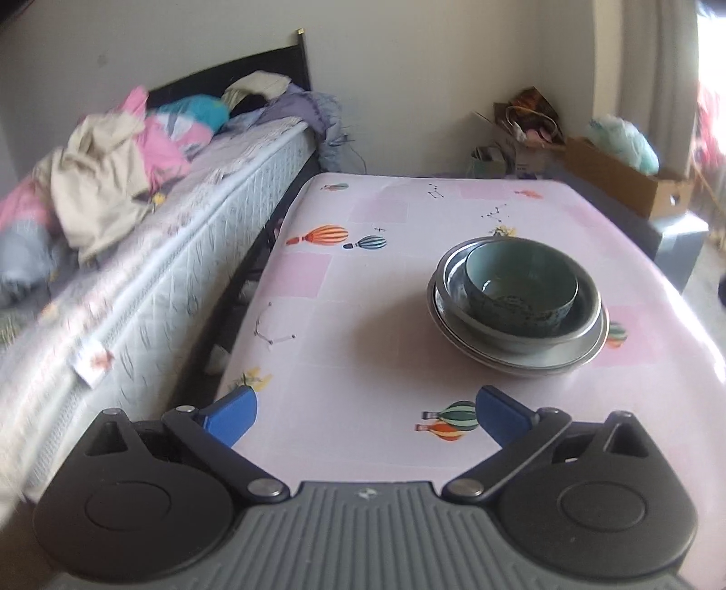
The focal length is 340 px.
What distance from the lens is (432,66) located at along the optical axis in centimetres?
148.7

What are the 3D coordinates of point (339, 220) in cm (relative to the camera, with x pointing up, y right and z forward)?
(15.2, -4.6, 56.0)

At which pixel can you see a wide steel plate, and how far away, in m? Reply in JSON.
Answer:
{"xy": [586, 354], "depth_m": 0.258}

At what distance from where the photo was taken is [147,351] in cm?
50.8

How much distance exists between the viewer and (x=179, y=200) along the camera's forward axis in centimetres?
68.1

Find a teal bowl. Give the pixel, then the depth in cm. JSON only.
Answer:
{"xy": [522, 286], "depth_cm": 33.9}

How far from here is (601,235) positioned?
1.545 ft

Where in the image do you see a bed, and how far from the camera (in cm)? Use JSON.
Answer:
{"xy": [173, 254], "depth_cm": 59.1}

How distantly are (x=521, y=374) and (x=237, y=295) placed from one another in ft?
2.60

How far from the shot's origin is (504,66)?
1.42 metres

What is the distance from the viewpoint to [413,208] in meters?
0.58

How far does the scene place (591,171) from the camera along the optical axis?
2.672 feet

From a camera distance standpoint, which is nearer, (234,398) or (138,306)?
(234,398)

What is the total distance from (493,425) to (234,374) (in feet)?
0.94

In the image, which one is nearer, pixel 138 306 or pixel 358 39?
pixel 138 306

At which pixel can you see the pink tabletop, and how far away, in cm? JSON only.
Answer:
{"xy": [345, 318], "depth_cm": 38.0}

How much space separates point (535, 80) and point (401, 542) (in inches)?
85.47

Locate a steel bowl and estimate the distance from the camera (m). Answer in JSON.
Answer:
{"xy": [515, 338], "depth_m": 0.256}

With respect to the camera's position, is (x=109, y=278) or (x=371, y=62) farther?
(x=371, y=62)

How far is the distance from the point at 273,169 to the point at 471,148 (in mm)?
1246

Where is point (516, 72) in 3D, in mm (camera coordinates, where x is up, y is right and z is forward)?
(1343, 851, 1428)

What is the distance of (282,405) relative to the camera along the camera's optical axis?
29.7 centimetres
